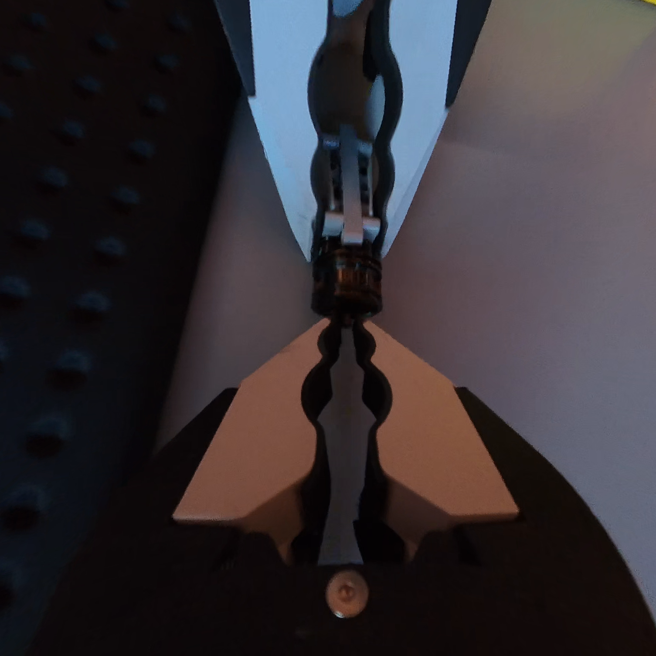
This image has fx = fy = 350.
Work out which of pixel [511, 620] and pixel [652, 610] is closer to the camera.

pixel [511, 620]

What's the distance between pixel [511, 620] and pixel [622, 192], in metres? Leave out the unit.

0.272

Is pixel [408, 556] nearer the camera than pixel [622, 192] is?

yes

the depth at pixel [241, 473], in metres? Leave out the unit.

0.072

